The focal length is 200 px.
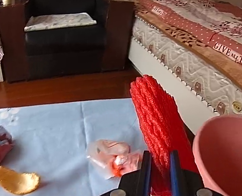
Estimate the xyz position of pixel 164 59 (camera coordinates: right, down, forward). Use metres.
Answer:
(0.233, -0.210, 1.049)

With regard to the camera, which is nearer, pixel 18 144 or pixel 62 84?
pixel 18 144

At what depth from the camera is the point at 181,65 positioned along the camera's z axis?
0.93 meters

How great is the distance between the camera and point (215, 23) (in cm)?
94.3

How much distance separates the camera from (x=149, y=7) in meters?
1.25

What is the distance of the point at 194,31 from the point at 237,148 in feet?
2.19

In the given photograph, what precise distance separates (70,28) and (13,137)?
104.5 cm

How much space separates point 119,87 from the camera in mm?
1369

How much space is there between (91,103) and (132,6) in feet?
3.56

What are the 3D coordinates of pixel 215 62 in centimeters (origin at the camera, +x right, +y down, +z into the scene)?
(36.3, -14.5, 70.5)

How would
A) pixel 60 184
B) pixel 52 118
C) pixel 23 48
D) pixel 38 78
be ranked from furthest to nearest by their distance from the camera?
1. pixel 38 78
2. pixel 23 48
3. pixel 52 118
4. pixel 60 184

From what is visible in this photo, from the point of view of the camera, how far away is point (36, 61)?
1242 millimetres

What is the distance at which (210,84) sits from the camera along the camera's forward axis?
0.75 metres

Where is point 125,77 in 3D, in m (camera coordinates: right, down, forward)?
(0.031, -0.150, 1.472)

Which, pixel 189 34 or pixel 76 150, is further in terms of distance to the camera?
pixel 189 34

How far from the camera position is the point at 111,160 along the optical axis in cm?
26.4

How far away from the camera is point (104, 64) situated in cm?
144.4

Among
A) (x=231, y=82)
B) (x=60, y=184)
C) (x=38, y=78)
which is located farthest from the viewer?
(x=38, y=78)

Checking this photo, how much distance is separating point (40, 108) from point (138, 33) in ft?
3.60

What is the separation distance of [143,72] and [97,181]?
111.7cm

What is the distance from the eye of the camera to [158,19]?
1126 millimetres

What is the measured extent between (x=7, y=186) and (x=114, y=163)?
159mm

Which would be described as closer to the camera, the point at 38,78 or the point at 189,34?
the point at 189,34
